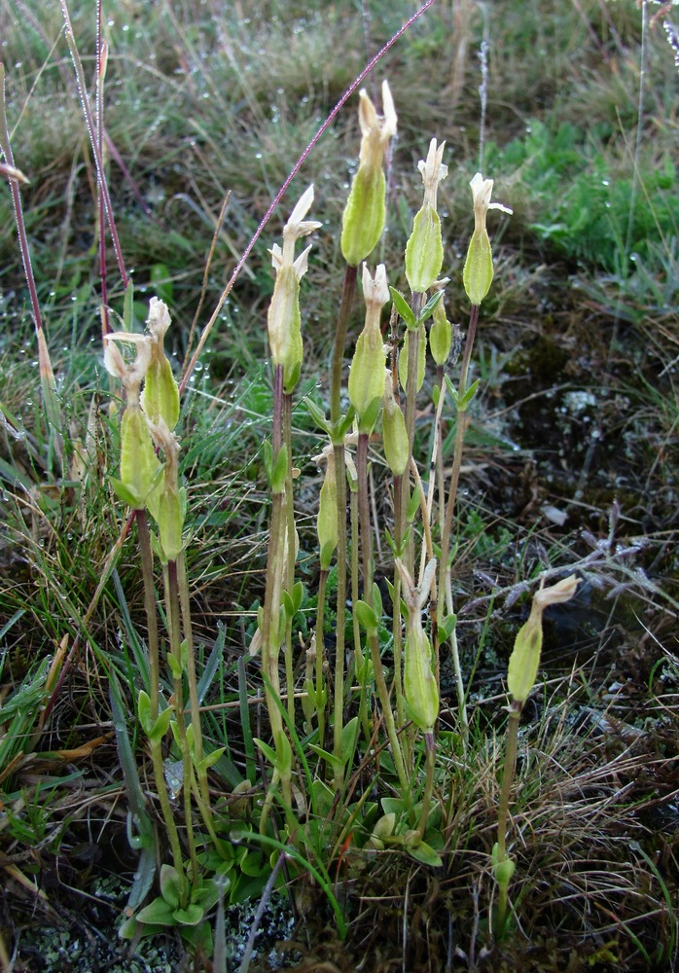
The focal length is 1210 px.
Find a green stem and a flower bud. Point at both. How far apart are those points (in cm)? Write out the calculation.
Green stem: at (156, 685), depth ~ 22.4 cm
Flower bud: at (289, 293), depth ~ 21.8 cm
Difference in the image plane ~ 7.6 cm
Depth difference = 22.4 - 21.8 = 0.6 cm
Total distance = sqrt(difference in the image plane**2 + depth difference**2) = sqrt(7.6**2 + 0.6**2) = 7.6 cm
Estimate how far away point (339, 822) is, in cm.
24.9
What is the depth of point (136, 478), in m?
0.211
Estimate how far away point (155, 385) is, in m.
0.214
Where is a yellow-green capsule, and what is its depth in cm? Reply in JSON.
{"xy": [368, 181], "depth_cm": 20.5}
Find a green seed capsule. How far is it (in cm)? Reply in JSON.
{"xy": [137, 456], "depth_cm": 20.9}
